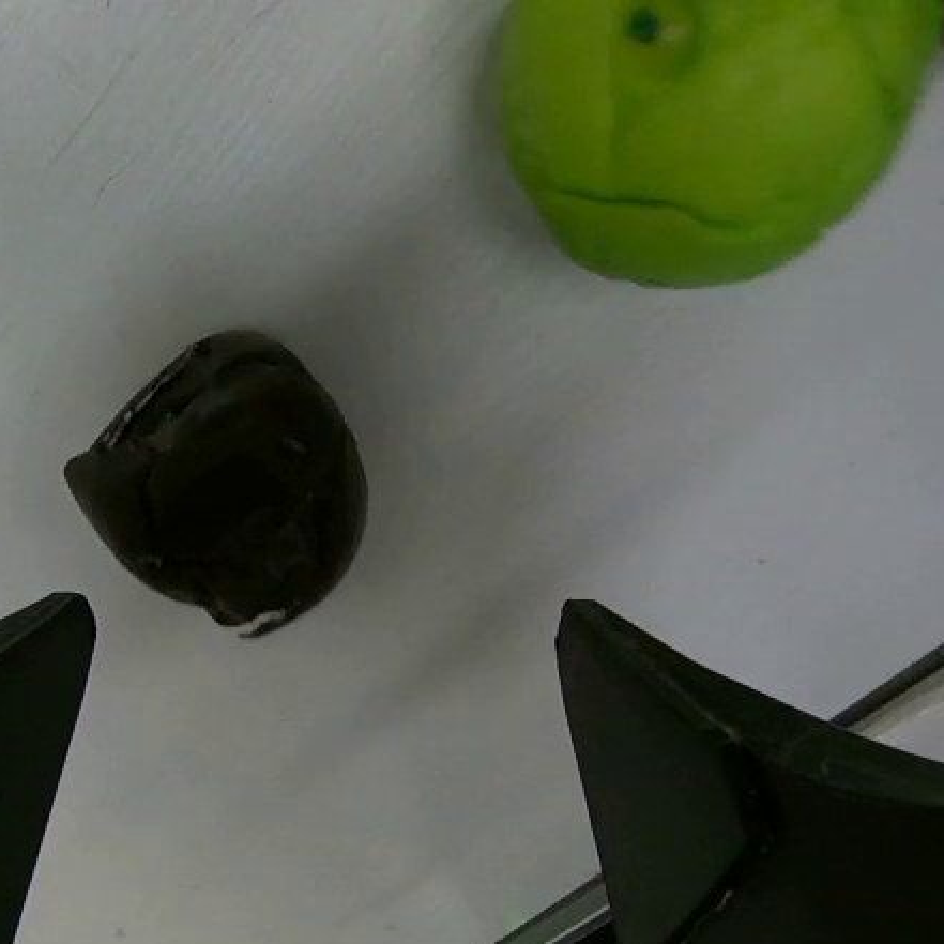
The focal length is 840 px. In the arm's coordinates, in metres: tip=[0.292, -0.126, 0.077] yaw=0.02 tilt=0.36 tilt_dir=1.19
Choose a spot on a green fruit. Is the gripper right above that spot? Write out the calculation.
Green fruit: at (692, 138)
Spot straight below the gripper: (309, 554)
Error right in the picture ≈ 0.057 m
Error up in the picture ≈ 0.076 m
Picture right, in the arm's axes = (cos(yaw), sin(yaw)) = (cos(0.02), sin(0.02)) = (1.000, 0.020)
Picture up, in the arm's axes = (-sin(yaw), cos(yaw)) = (-0.020, 1.000)
Move = error right · picture right + error up · picture up = 0.057 · (1.000, 0.020) + 0.076 · (-0.020, 1.000) = (0.055, 0.077) m
New position = tip + move = (0.292, -0.126) + (0.055, 0.077) = (0.347, -0.049) m
Distance to move = √(0.055² + 0.077²) = 0.095 m
Lined up (within 0.02 m)? 0.095 ≥ 0.02, so no
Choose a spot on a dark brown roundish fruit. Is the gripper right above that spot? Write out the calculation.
Dark brown roundish fruit: at (221, 486)
Spot straight below the gripper: (309, 554)
Error right in the picture ≈ -0.016 m
Error up in the picture ≈ 0.014 m
Picture right, in the arm's axes = (cos(yaw), sin(yaw)) = (cos(0.02), sin(0.02)) = (1.000, 0.020)
Picture up, in the arm's axes = (-sin(yaw), cos(yaw)) = (-0.020, 1.000)
Move = error right · picture right + error up · picture up = -0.016 · (1.000, 0.020) + 0.014 · (-0.020, 1.000) = (-0.016, 0.014) m
New position = tip + move = (0.292, -0.126) + (-0.016, 0.014) = (0.276, -0.112) m
Distance to move = √((-0.016)² + 0.014²) = 0.021 m
Lined up (within 0.02 m)? 0.021 ≥ 0.02, so no
